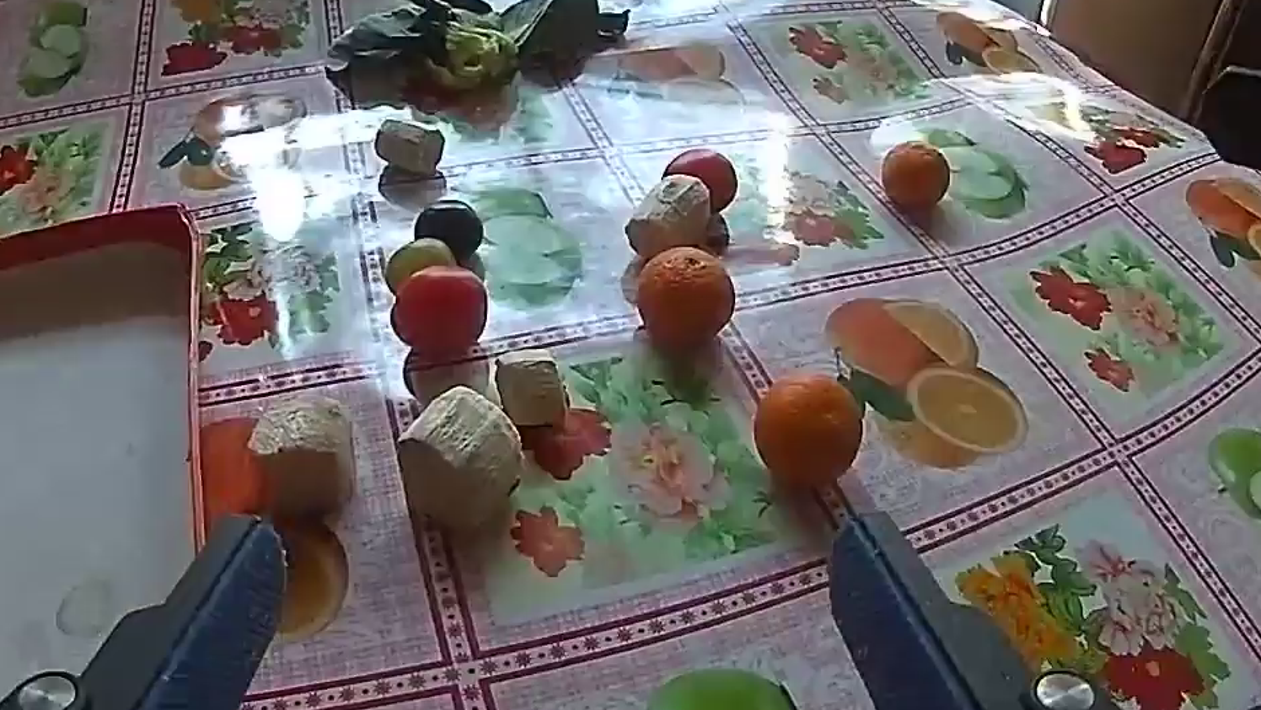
The real-world width of the beige chunk near (458, 450) is close to 3cm.
Relative to the camera, the beige chunk near (458, 450) sits at a depth of 23cm.
